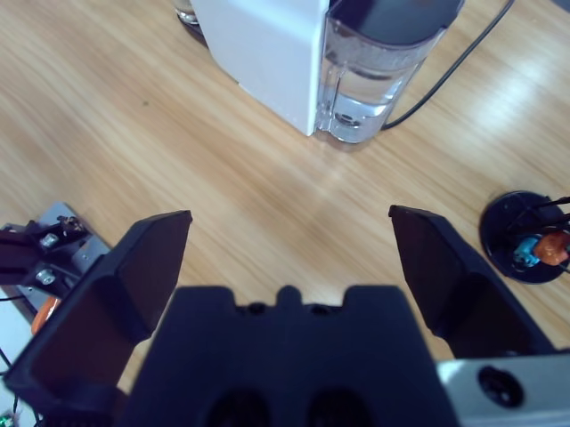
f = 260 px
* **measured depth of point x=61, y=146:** 14 in
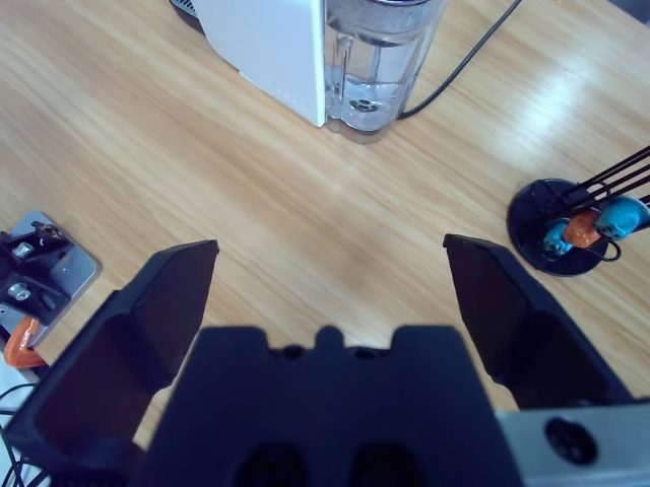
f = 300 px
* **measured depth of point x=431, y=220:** 13 in
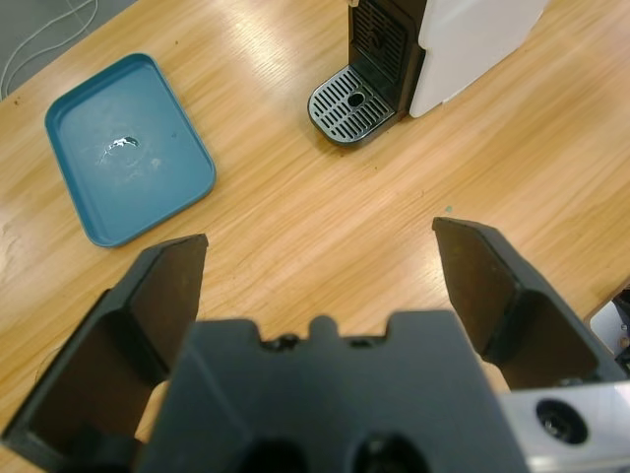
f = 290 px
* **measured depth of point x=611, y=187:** 12 in
